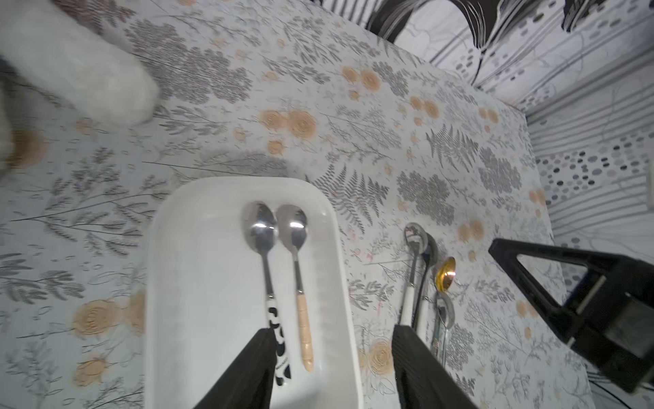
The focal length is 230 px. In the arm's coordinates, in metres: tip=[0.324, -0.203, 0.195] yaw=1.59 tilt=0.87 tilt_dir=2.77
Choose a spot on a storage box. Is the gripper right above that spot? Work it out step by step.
Storage box: pixel (205, 283)
Spot straight below the gripper: (263, 305)
Offset right in the picture ≈ -0.060 m
Offset up in the picture ≈ 0.020 m
Picture right, in the arm's axes = (cos(yaw), sin(yaw)) = (cos(1.59), sin(1.59)) = (-0.019, 1.000)
Picture up, in the arm's axes = (-sin(yaw), cos(yaw)) = (-1.000, -0.019)
Move = offset right · picture right + offset up · picture up = -0.060 · (-0.019, 1.000) + 0.020 · (-1.000, -0.019) = (-0.019, -0.060) m
Target = tip + move = (0.324, -0.203) + (-0.019, -0.060) = (0.305, -0.263) m
Distance to move = √((-0.019)² + (-0.060)²) = 0.063 m
Lined up (within 0.02 m)? 0.063 ≥ 0.02, so no
